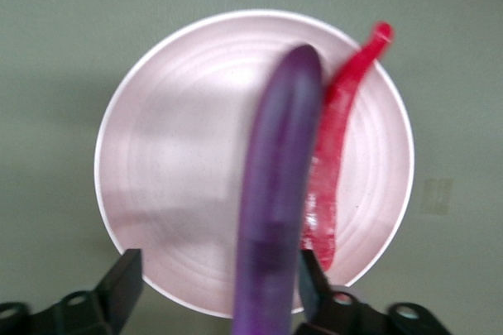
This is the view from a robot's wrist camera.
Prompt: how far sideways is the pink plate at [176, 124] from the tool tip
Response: Close to 3.1 cm left.

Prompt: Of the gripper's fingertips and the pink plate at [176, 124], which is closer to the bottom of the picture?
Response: The gripper's fingertips are closer to the bottom edge than the pink plate at [176, 124].

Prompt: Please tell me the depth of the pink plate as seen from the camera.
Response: Looks like 20.4 cm.

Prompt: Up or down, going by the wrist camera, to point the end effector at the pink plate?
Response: Nudge it up.

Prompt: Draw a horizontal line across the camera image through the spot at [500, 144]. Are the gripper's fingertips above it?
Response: No.

